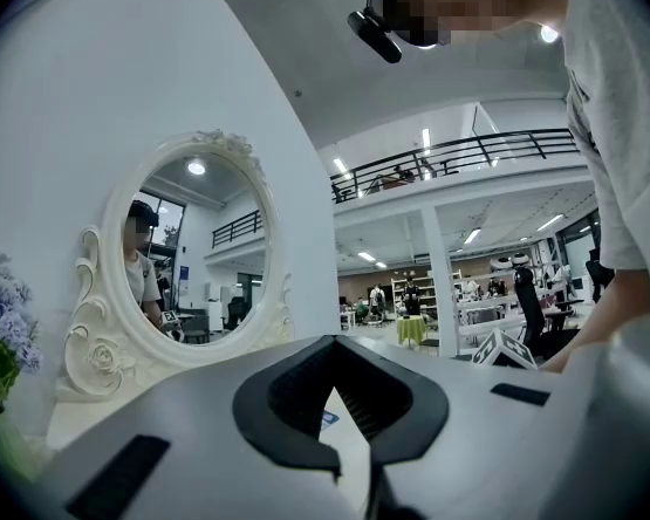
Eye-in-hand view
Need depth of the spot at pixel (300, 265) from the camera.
~30.3in
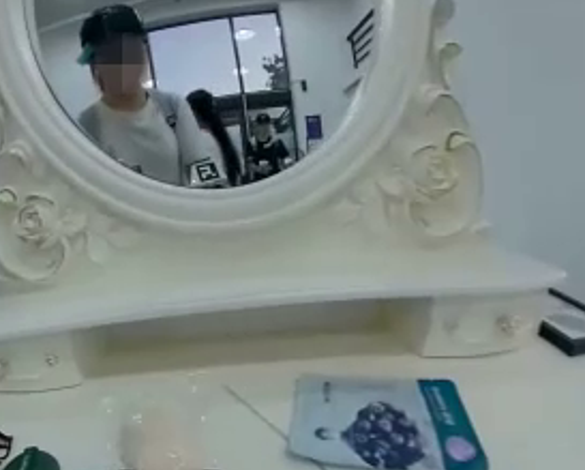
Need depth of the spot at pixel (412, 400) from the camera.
~10.5in
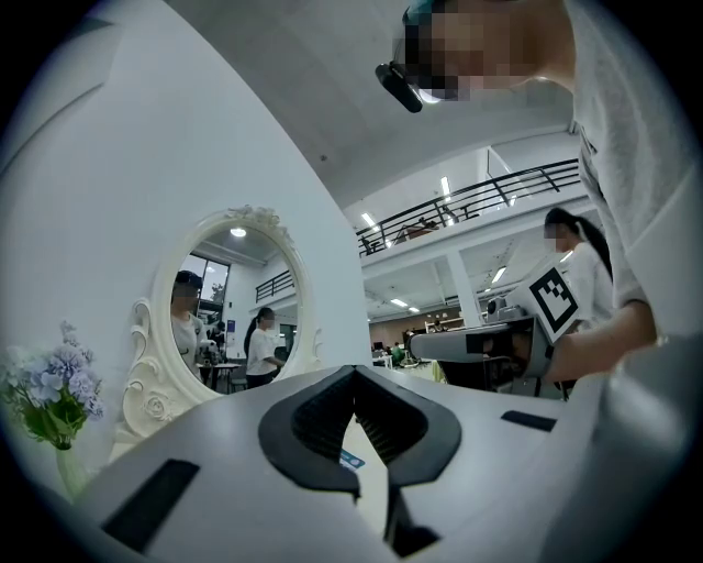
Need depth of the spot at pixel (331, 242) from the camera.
~38.5in
